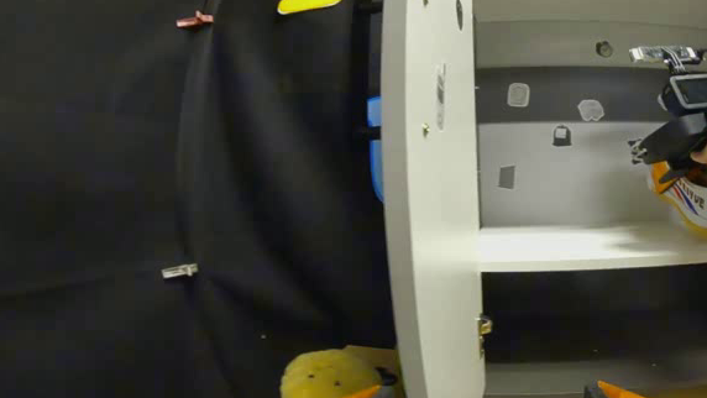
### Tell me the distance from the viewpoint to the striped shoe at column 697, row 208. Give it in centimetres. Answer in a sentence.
Seen from the camera, the striped shoe at column 697, row 208 lies at a depth of 34.8 cm.

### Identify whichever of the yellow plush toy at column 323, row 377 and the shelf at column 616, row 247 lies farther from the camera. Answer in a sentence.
As for the yellow plush toy at column 323, row 377 and the shelf at column 616, row 247, the farther away is the yellow plush toy.

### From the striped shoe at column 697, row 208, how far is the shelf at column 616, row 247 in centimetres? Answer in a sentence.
Between the striped shoe at column 697, row 208 and the shelf at column 616, row 247, the distance is 12.5 cm.

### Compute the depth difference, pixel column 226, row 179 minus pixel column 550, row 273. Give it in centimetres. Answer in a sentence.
In this image, pixel column 226, row 179 is behind pixel column 550, row 273 by roughly 35.8 cm.

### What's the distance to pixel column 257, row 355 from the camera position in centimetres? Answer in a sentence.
Pixel column 257, row 355 appears at a camera distance of 100.4 cm.

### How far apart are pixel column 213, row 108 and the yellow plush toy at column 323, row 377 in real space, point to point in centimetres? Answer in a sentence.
The 3D distance between pixel column 213, row 108 and the yellow plush toy at column 323, row 377 comes to 76.9 cm.

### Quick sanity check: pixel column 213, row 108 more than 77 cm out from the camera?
yes

